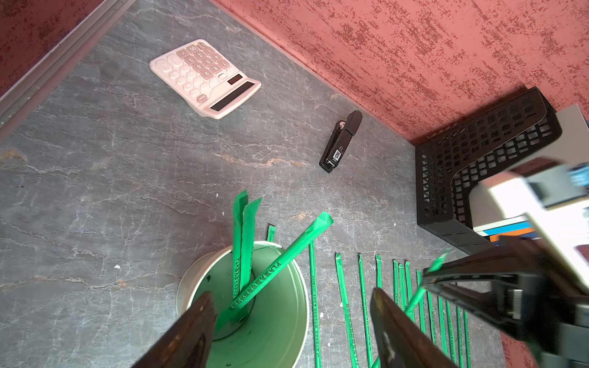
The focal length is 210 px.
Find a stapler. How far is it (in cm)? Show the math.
Pixel: (341, 141)
Edge pixels: (323, 169), (356, 110)
Apparent span = sqrt((356 - 323)**2 + (169 - 110)**2) = 68 px
Physical span ~ 15.0 cm
Depth = focal length * physical span / apparent span = 210 * 15.0 / 68 = 46.3 cm
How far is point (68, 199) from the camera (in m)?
0.245
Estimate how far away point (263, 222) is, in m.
0.354
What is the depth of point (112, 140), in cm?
28.3
